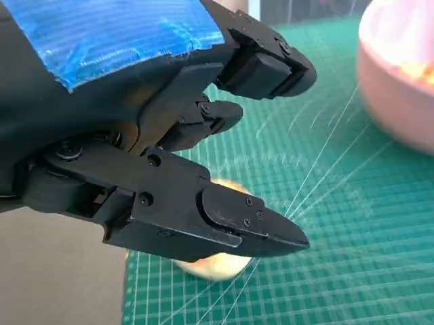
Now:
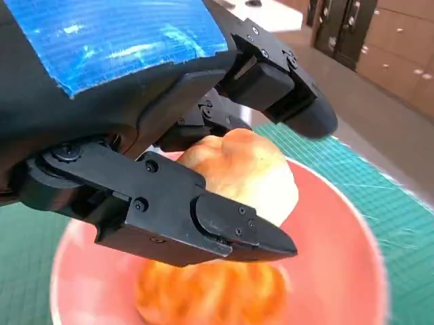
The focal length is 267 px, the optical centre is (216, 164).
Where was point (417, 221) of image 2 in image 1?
out of view
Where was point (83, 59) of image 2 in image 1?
moved
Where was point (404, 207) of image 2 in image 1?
out of view
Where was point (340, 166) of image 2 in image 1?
out of view
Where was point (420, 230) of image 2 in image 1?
out of view
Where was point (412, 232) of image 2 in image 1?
out of view
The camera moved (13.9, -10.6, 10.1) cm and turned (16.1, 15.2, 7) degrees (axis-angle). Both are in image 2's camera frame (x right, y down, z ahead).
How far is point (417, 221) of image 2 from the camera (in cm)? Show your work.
In image 1: out of view, so can't triangulate
Depth by eye: about 29.2 cm
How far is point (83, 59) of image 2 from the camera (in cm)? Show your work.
In image 1: it moved, so can't triangulate
Depth by eye: about 5.4 cm
